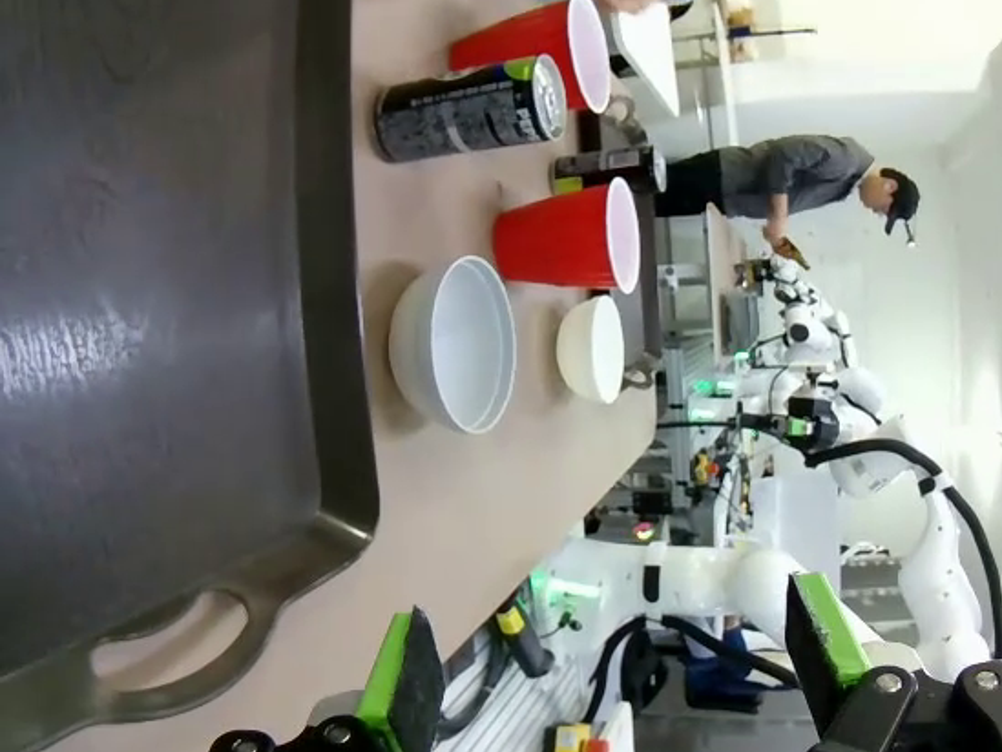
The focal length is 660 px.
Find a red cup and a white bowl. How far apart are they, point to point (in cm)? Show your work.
Red cup: at (577, 240), depth ≈ 48.3 cm
White bowl: at (451, 331), depth ≈ 43.9 cm
Difference in the image plane ≈ 10.9 cm
Depth difference = 48.3 - 43.9 = 4.4 cm
Straight-line distance = √(difference in the image plane² + depth difference²) = √(10.9² + 4.4²) = 11.8 cm
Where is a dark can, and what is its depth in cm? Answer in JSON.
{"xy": [501, 104], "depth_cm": 35.4}
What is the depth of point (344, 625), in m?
0.334
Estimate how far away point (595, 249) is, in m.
0.477
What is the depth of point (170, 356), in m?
0.241
